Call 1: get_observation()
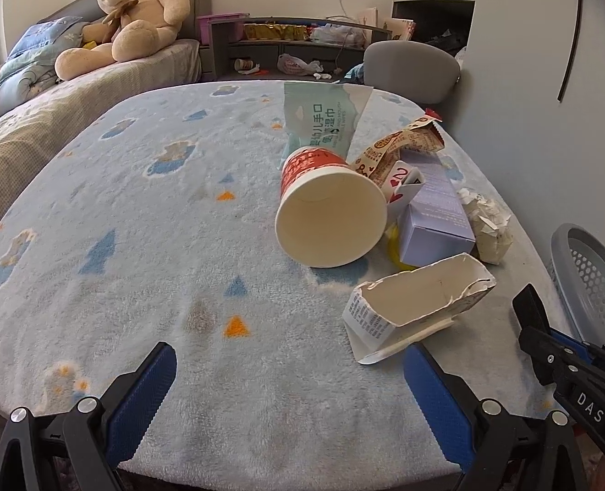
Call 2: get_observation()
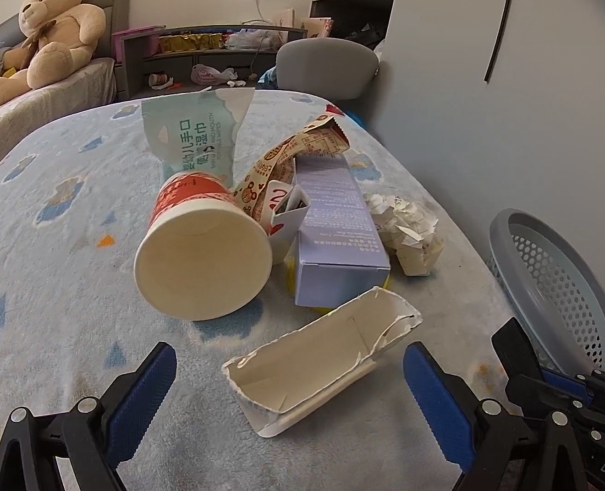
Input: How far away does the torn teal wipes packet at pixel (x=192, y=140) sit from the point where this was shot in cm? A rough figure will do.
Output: About 16 cm.
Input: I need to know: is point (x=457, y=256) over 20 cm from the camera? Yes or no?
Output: yes
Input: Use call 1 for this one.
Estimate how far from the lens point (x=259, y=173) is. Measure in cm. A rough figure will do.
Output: Roughly 28 cm.
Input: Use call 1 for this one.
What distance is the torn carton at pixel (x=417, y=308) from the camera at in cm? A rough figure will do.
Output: Estimated at 13 cm.
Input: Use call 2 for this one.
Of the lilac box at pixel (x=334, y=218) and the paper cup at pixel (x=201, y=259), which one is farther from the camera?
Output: The lilac box, by depth.
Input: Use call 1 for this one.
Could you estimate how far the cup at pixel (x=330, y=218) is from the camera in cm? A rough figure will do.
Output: Looks like 17 cm.
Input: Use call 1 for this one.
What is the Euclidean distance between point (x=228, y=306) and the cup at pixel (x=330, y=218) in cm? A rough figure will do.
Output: Roughly 8 cm.
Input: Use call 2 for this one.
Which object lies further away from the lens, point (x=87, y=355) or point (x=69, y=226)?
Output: The farther one is point (x=69, y=226).
